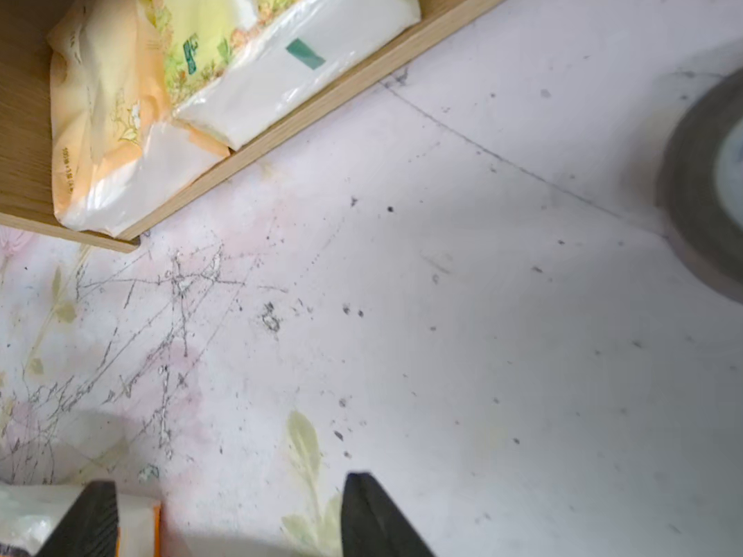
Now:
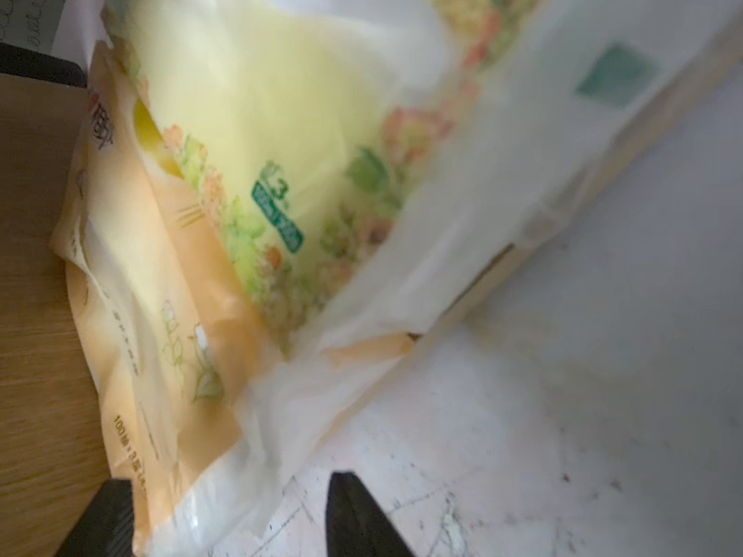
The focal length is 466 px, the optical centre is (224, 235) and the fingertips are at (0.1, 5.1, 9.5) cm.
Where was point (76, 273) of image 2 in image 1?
[60, 61]
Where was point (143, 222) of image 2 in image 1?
[123, 41]
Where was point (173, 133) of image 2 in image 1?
[158, 1]
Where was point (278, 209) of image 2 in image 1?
[190, 54]
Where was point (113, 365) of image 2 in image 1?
[73, 118]
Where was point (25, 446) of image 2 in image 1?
[5, 141]
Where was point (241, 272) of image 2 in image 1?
[166, 77]
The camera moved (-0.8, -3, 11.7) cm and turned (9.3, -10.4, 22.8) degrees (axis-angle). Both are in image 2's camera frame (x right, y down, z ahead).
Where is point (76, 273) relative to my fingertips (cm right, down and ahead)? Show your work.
Match in image 1: (60, 61)
Lens distortion: small, but non-square pixels can throw off triangulation
Depth ≈ 18.3 cm
Right of the camera = (x - centre x) × depth / focal length = (76 - 224) × 18.3 / 466 = -5.8 cm
Down from the camera = (y - centre y) × depth / focal length = (273 - 235) × 18.3 / 466 = 1.5 cm
From the fingertips = (right, down, depth) - fingertips = (-5.8, 1.5, 18.3) - (0.1, 5.1, 9.5) = (-5.9, -3.6, 8.8) cm
If I closed now, would that point be between the fingertips? no
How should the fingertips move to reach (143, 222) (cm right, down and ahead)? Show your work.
Match in image 1: (123, 41)
Lens distortion: small, but non-square pixels can throw off triangulation
Depth ≈ 12.5 cm
Right of the camera = (x - centre x) × depth / focal length = (143 - 224) × 12.5 / 466 = -2.2 cm
Down from the camera = (y - centre y) × depth / focal length = (222 - 235) × 12.5 / 466 = -0.3 cm
From the fingertips = (right, down, depth) - fingertips = (-2.2, -0.3, 12.5) - (0.1, 5.1, 9.5) = (-2.3, -5.4, 3.0) cm
If I closed now, would that point be between the fingertips? no
